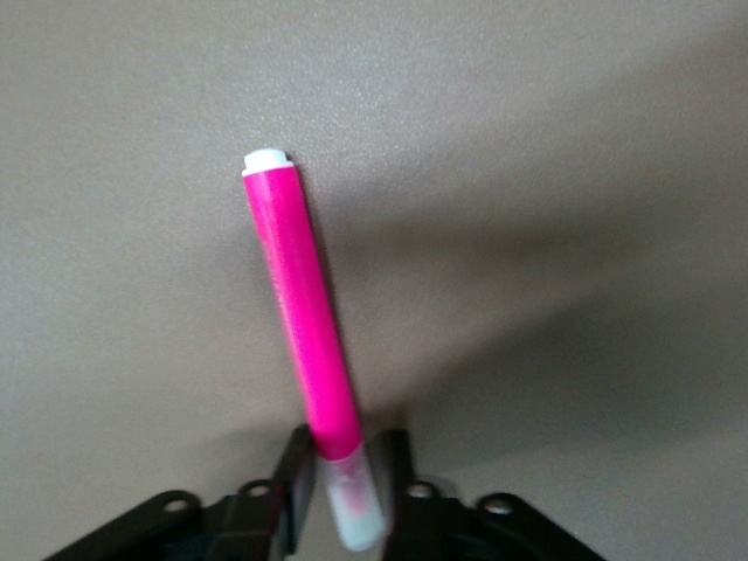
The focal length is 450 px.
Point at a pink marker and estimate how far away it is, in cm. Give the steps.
Pixel: (271, 178)
Edge pixels: (292, 354), (338, 343)
Size in pixels = √((338 − 292)² + (354 − 343)²) = 47 px
Physical size ≈ 1.4 cm
Distance = focal length × physical size / size in pixels = 450 × 1.4 / 47 = 13.4 cm
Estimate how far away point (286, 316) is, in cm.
13.3
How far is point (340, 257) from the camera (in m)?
0.136
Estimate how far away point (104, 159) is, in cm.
13.2
